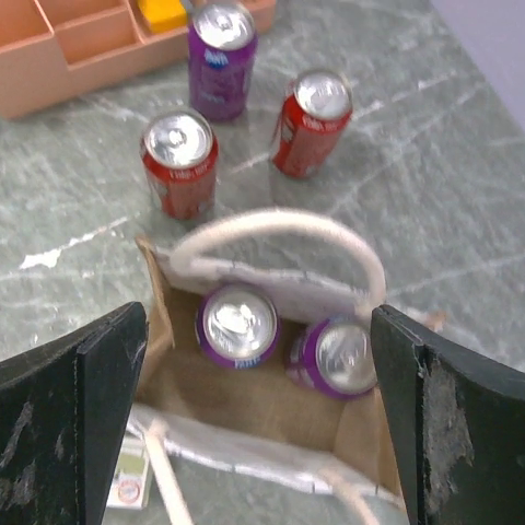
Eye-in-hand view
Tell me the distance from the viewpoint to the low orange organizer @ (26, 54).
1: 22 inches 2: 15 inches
2
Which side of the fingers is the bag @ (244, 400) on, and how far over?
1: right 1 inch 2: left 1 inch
2
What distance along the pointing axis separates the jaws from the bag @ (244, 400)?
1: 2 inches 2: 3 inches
2
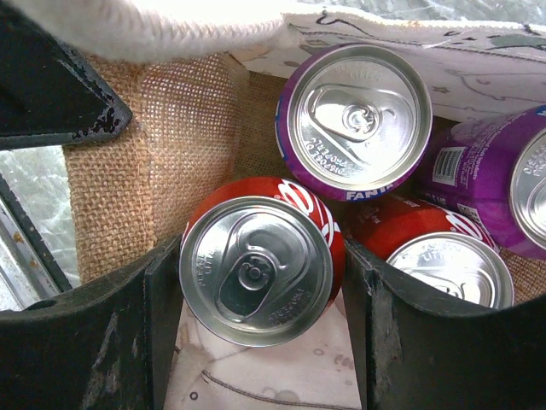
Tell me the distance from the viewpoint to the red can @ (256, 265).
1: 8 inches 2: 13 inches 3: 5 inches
3
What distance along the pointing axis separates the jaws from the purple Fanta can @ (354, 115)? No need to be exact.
1 inch
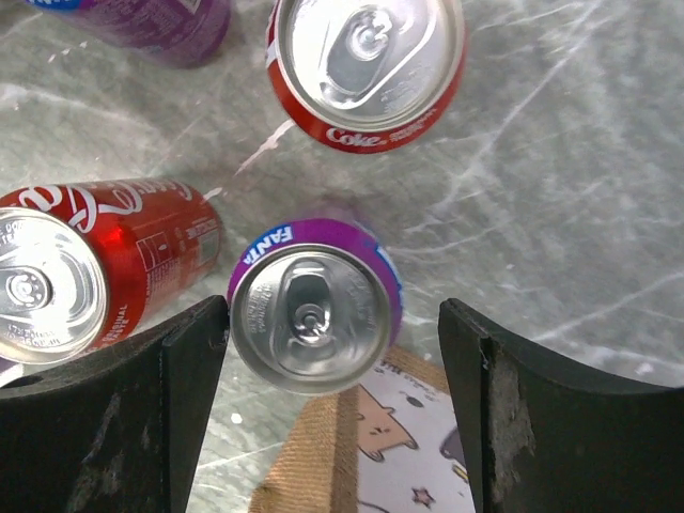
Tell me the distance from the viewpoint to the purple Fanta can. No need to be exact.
5 inches
